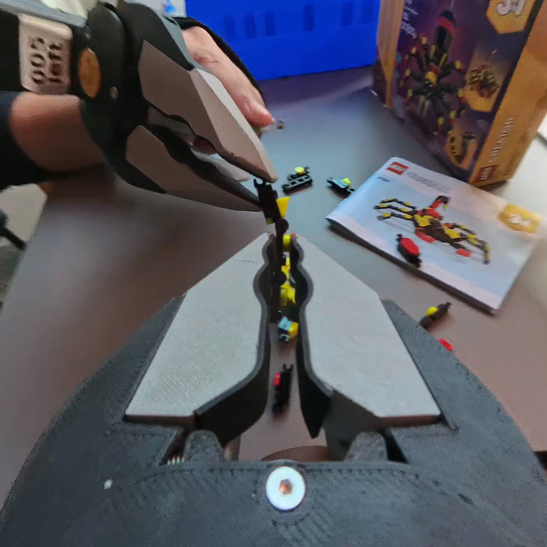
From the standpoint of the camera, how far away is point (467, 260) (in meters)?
0.22

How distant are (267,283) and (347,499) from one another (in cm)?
7.2

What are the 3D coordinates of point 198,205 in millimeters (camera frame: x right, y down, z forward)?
(-68, -63, 296)

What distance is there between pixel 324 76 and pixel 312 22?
6.1 centimetres

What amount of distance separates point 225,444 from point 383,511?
0.129ft

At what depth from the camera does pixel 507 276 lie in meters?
0.21

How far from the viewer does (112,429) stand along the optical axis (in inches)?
2.49

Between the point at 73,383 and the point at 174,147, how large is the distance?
6.28 inches

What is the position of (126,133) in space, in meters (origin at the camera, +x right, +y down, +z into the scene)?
(-0.089, -0.085, 0.197)

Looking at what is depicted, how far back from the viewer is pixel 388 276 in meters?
0.23

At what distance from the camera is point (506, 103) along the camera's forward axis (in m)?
0.21

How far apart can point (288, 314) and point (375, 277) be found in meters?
0.07

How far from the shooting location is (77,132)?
1.000 feet

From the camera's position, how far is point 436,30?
0.25 metres

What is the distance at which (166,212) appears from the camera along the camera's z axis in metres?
0.30

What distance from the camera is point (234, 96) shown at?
177mm

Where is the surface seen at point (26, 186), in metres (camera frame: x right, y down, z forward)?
(-1.204, -0.427, 1.612)

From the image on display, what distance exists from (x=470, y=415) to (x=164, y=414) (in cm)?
6.1
